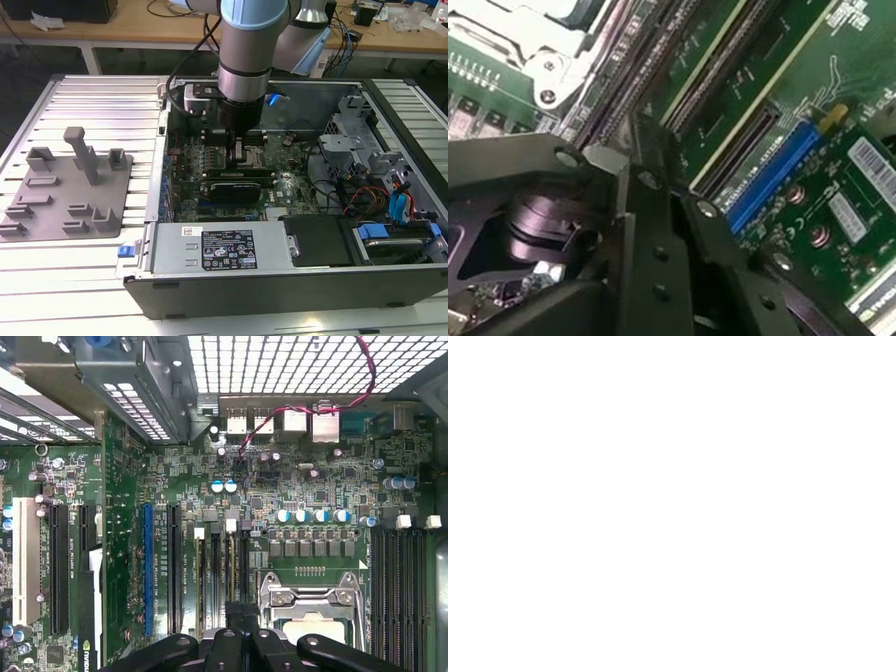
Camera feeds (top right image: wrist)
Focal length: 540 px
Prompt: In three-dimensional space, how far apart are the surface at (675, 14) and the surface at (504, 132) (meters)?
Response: distance from the surface at (675, 14) to the surface at (504, 132) is roughly 0.072 meters

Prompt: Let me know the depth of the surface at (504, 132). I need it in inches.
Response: From where the picture was taken, the surface at (504, 132) is about 7.4 inches away.

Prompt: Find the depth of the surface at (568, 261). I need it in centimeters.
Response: Looking through the camera, the surface at (568, 261) is about 11.5 centimeters away.

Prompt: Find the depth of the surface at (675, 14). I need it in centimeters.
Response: Along the camera's viewing axis, the surface at (675, 14) is 17.4 centimeters out.

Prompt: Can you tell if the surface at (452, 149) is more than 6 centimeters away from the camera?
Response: Yep

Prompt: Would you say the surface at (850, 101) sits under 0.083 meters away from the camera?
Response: Nope

